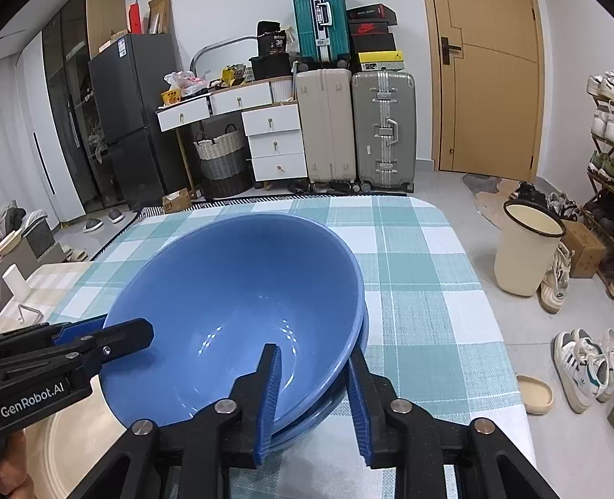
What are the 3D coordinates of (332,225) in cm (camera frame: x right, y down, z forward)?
(4.3, -4.2, 48.1)

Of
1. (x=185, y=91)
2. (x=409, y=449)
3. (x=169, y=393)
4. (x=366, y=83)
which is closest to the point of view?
(x=409, y=449)

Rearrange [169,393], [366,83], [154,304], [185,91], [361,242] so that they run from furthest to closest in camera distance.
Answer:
[185,91] > [366,83] > [361,242] > [154,304] > [169,393]

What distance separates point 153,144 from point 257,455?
8.016ft

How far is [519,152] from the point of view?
1.921 meters

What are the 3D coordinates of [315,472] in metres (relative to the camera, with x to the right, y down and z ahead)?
(0.006, 0.175, 0.170)

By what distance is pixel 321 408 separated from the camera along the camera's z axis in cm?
10.8

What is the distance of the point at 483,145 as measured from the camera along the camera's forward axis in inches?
78.90

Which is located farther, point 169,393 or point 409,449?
point 169,393

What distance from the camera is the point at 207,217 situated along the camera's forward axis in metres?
0.591

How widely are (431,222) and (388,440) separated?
0.455m

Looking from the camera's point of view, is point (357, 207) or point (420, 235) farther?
point (357, 207)

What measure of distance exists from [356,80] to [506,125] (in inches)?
59.49

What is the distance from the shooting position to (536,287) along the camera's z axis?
0.855 metres

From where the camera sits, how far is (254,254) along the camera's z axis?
0.742 ft

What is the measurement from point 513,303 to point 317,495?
108.6 cm

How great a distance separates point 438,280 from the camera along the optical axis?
1.104 feet

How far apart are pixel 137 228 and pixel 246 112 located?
138.0 cm

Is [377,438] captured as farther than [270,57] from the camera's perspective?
No

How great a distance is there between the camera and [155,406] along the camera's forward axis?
0.143m

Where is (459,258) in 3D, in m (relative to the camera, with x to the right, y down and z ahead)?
(0.224, 0.008, 0.368)

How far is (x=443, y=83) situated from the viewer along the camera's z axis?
5.924ft

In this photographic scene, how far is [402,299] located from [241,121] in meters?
2.076
